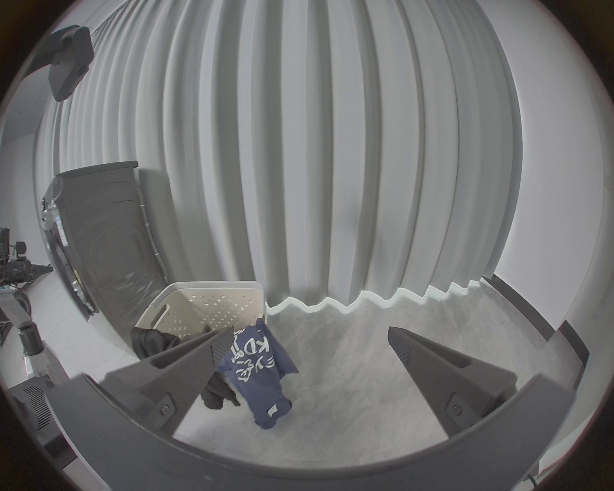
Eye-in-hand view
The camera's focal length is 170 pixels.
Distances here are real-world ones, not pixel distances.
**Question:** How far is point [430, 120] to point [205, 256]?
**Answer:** 129.0 cm

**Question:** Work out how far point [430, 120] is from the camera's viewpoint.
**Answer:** 53.3 cm

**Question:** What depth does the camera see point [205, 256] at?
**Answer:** 80.0 cm

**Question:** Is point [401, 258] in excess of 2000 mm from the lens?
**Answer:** No

